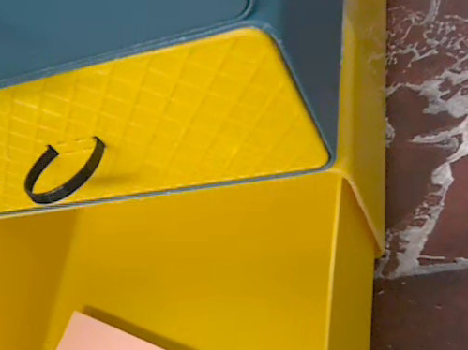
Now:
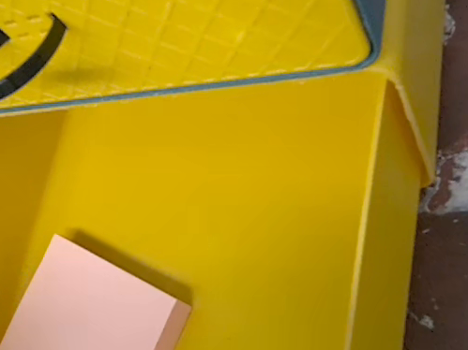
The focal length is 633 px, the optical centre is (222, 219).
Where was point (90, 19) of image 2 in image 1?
[124, 139]
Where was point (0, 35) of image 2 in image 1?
[52, 152]
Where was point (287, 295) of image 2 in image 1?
out of view
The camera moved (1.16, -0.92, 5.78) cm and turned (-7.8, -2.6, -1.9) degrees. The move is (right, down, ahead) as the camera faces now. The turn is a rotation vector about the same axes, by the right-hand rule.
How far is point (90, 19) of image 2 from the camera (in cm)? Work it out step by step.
Match in image 1: (124, 139)
Lens distortion: small, but non-square pixels can throw off triangulation
Depth by eye ≈ 17.1 cm
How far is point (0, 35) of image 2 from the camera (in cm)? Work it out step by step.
Match in image 1: (52, 152)
Lens distortion: small, but non-square pixels can throw off triangulation
Depth by eye ≈ 18.6 cm
